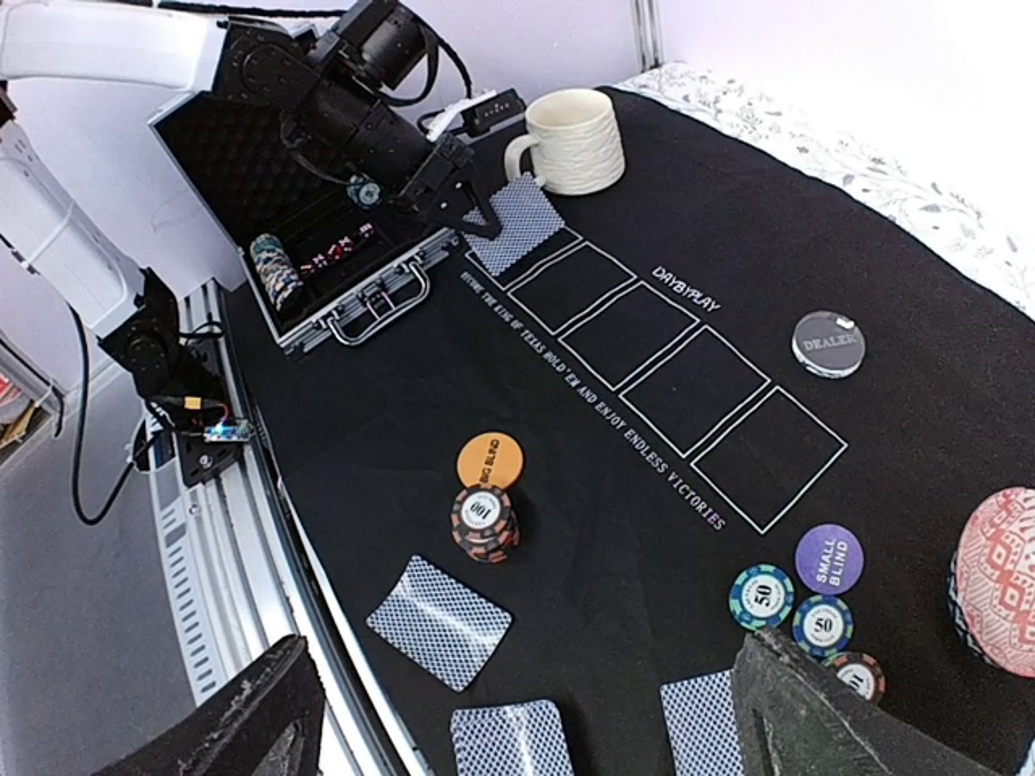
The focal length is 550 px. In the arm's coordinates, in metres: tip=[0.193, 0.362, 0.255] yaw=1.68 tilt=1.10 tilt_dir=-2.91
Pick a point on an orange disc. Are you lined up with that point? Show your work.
Orange disc: at (490, 459)
Going straight down, the gripper lands at: (618, 711)
Gap right in the image: about -0.077 m
Gap up in the image: about 0.180 m
Image right, in the arm's axes = (cos(yaw), sin(yaw)) = (cos(1.68), sin(1.68)) = (-0.109, 0.994)
Image up, in the arm's axes = (-sin(yaw), cos(yaw)) = (-0.994, -0.109)
Move = gap right * image right + gap up * image up = -0.077 * (-0.109, 0.994) + 0.180 * (-0.994, -0.109) = (-0.171, -0.096) m
Goal = tip + move = (0.193, 0.362) + (-0.171, -0.096) = (0.022, 0.266) m
Distance to move = sqrt((-0.171)^2 + (-0.096)^2) = 0.196 m
Lined up (within 0.02 m)? 0.196 >= 0.02, so no
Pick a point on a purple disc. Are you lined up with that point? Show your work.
Purple disc: at (828, 558)
Going straight down, the gripper lands at: (618, 711)
Gap right in the image: about 0.143 m
Gap up in the image: about 0.075 m
Image right, in the arm's axes = (cos(yaw), sin(yaw)) = (cos(1.68), sin(1.68)) = (-0.109, 0.994)
Image up, in the arm's axes = (-sin(yaw), cos(yaw)) = (-0.994, -0.109)
Move = gap right * image right + gap up * image up = 0.143 * (-0.109, 0.994) + 0.075 * (-0.994, -0.109) = (-0.090, 0.134) m
Goal = tip + move = (0.193, 0.362) + (-0.090, 0.134) = (0.103, 0.496) m
Distance to move = sqrt((-0.090)^2 + 0.134^2) = 0.161 m
Lined up (within 0.02 m)? 0.161 >= 0.02, so no
